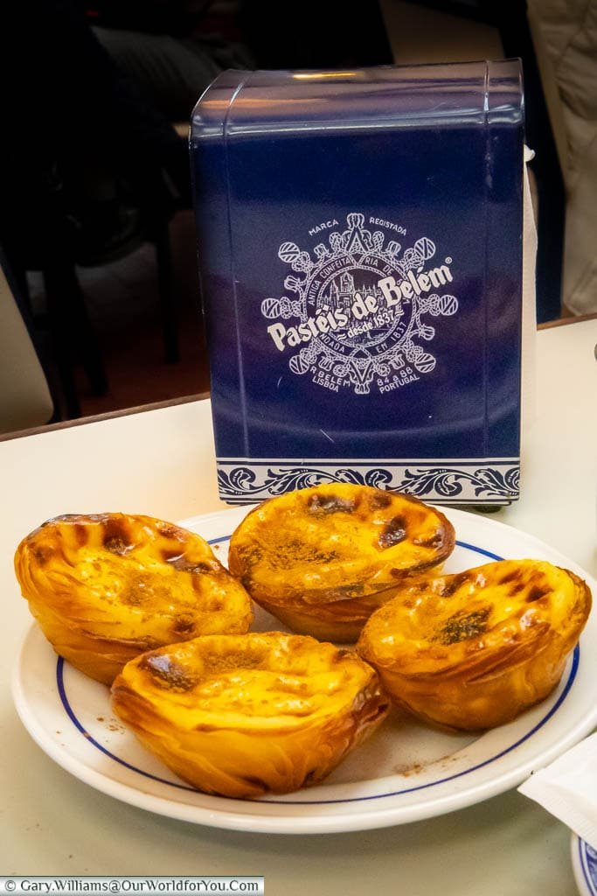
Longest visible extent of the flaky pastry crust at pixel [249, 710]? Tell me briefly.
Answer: Estimated 73mm.
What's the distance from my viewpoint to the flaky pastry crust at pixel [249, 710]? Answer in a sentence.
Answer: I'd estimate 435mm.
